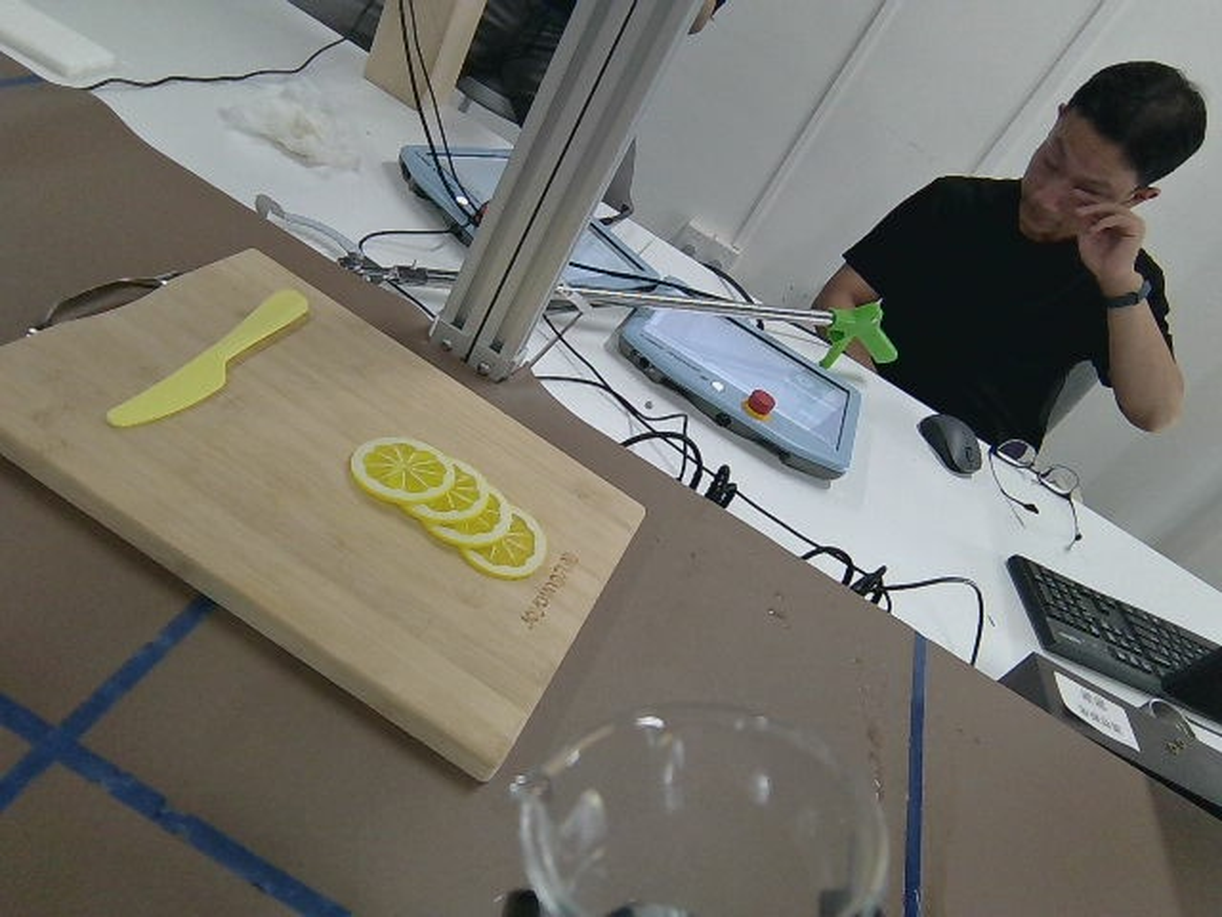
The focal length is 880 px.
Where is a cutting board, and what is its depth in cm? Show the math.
Position in the image: (235, 491)
Opposite edges: (82, 319), (568, 648)
Size in pixels = √((568 - 82)² + (648 - 319)²) = 587 px
True size ≈ 32.4 cm
Depth = focal length × true size / size in pixels = 880 × 32.4 / 587 = 48.6 cm
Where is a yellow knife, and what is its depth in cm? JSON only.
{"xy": [287, 306], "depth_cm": 57.1}
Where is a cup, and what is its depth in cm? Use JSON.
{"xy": [690, 810], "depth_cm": 26.5}
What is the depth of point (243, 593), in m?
0.414
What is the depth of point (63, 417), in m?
0.437
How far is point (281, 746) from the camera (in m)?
0.387
